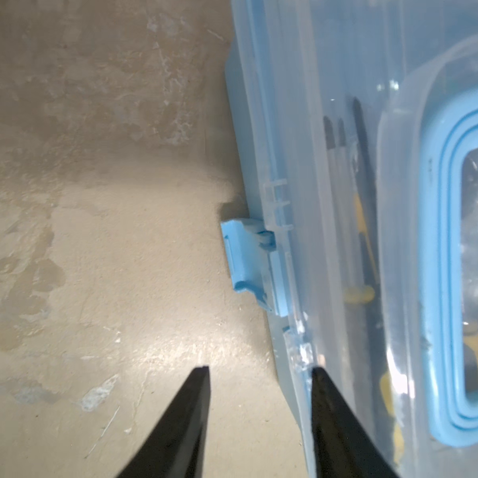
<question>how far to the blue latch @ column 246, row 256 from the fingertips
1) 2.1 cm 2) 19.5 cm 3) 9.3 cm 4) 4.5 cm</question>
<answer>3) 9.3 cm</answer>
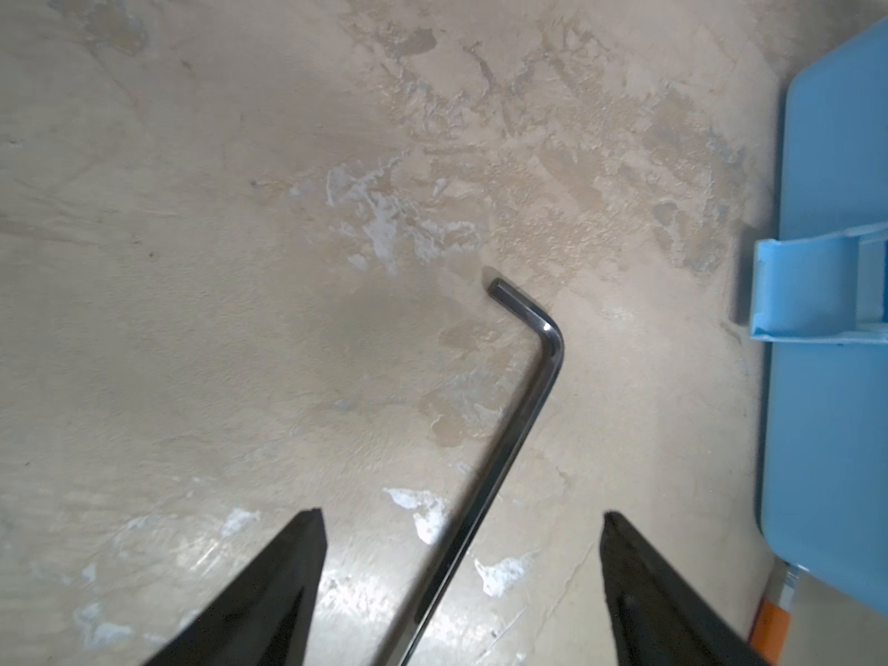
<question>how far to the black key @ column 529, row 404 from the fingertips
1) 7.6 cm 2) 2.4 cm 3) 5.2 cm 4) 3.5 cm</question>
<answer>1) 7.6 cm</answer>
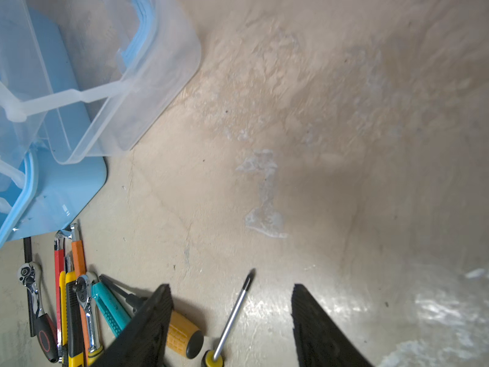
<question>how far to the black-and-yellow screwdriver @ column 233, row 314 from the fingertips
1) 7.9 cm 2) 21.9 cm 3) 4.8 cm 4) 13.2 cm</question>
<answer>1) 7.9 cm</answer>
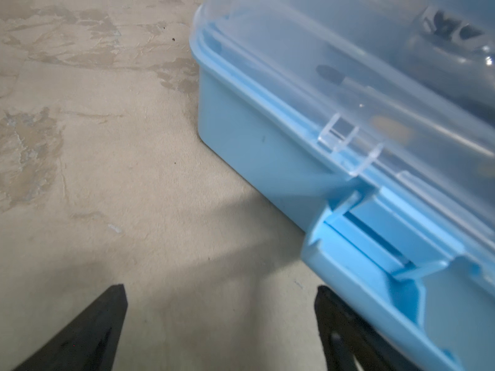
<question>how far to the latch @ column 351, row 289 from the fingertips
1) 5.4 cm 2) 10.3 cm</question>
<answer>1) 5.4 cm</answer>
